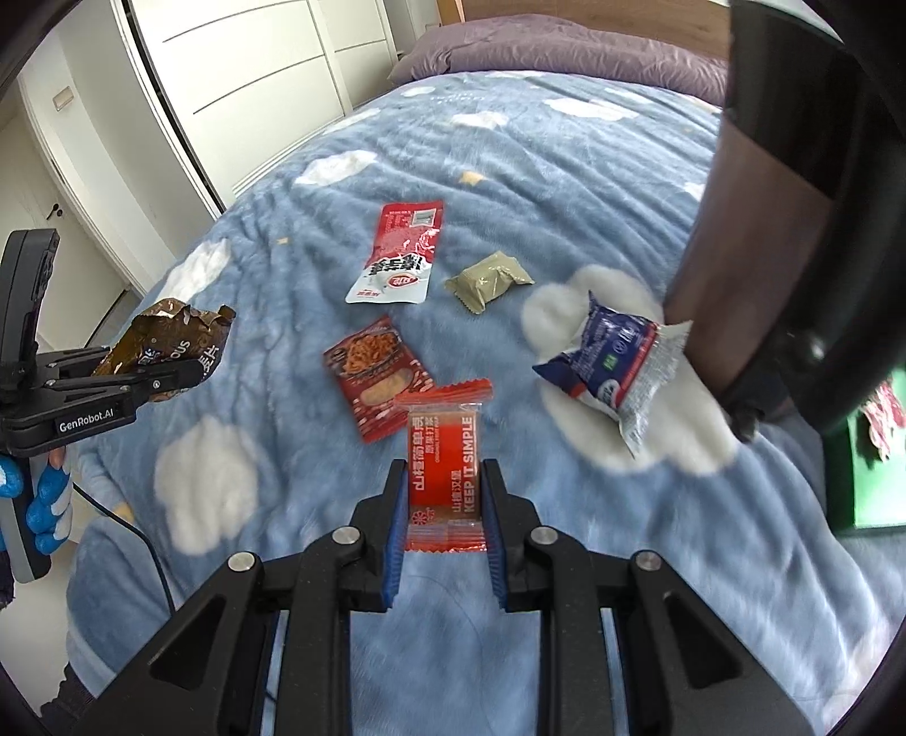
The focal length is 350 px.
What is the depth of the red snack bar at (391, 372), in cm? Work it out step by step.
Physical span ≈ 5.2 cm
Edges: (346, 398), (416, 358)
Span in the image = √((416 − 346)² + (398 − 358)²) = 81 px
Distance from the camera = focal length × physical span / span in the image = 350 × 5.2 / 81 = 22.5 cm
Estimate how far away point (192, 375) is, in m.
0.179
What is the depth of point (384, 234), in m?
0.308
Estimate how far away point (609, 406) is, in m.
0.170
